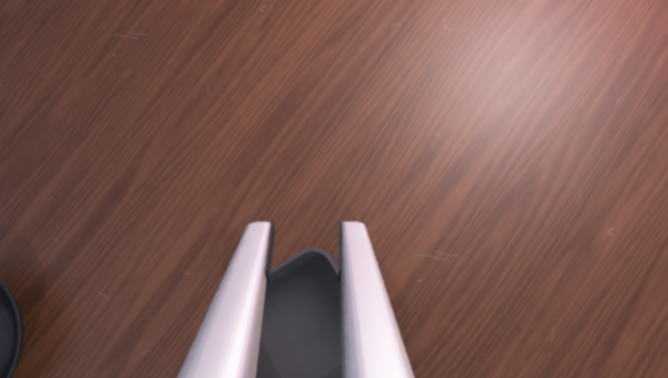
distance from camera to the tray at <300, 338>? 18 inches
how much behind the spot at pixel <298, 358> is the spot at pixel <187, 61> 3 inches
Please determine how far apart the spot at pixel <145, 174> and the tray at <300, 338> are. 8 inches
